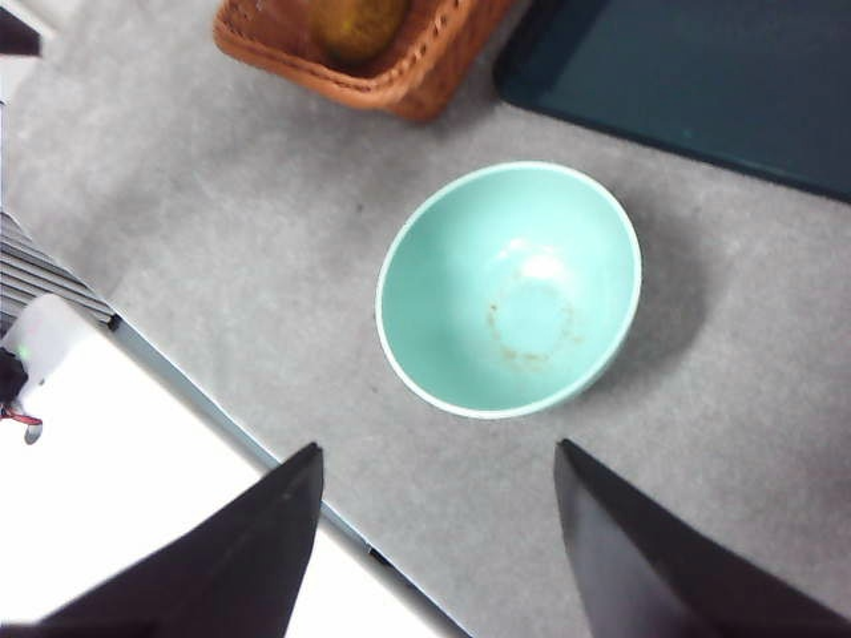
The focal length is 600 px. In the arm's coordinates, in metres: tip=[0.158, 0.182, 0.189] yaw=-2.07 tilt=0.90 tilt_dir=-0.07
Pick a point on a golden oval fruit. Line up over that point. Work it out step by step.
Golden oval fruit: pixel (357, 24)
Spot straight below the gripper: (612, 530)
Gap right in the picture ≈ -0.118 m
Gap up in the picture ≈ 0.308 m
Picture right, in the arm's axes = (cos(yaw), sin(yaw)) = (cos(-2.07), sin(-2.07)) = (-0.479, -0.878)
Picture up, in the arm's axes = (-sin(yaw), cos(yaw)) = (0.878, -0.479)
Move = gap right × picture right + gap up × picture up = -0.118 × (-0.479, -0.878) + 0.308 × (0.878, -0.479) = (0.327, -0.044) m
Goal = tip + move = (0.158, 0.182) + (0.327, -0.044) = (0.485, 0.138) m
Distance to move = √(0.327² + (-0.044)²) = 0.330 m
Already lined up (within 0.02 m)? 0.330 ≥ 0.02, so no
